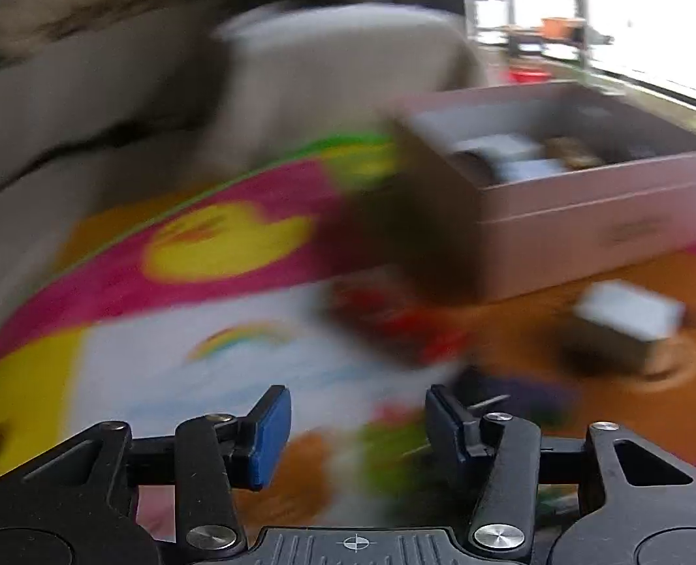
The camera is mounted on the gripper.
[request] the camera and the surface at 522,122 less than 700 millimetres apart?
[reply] Yes
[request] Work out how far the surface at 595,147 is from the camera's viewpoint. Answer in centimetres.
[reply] 35.8 centimetres
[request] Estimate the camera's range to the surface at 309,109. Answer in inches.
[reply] 18.3 inches
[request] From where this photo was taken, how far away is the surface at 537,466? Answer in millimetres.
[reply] 81 millimetres
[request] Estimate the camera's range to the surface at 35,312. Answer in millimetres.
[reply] 298 millimetres
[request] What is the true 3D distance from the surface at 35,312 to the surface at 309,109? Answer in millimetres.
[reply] 316 millimetres
